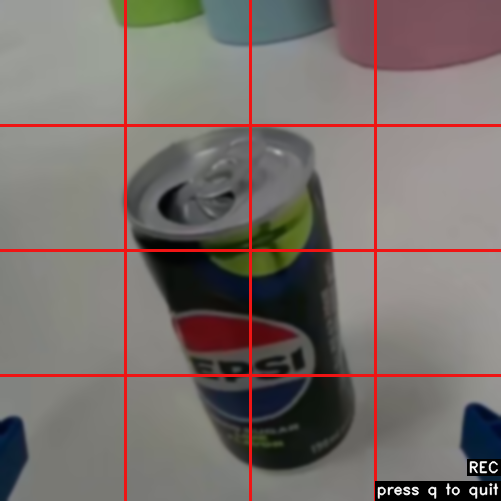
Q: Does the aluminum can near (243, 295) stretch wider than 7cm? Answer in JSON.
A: {"answer": false}
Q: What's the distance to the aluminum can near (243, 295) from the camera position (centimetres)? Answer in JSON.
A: {"answer_cm": 14.8}
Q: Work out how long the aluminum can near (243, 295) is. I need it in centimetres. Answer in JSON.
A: {"answer_cm": 11.1}
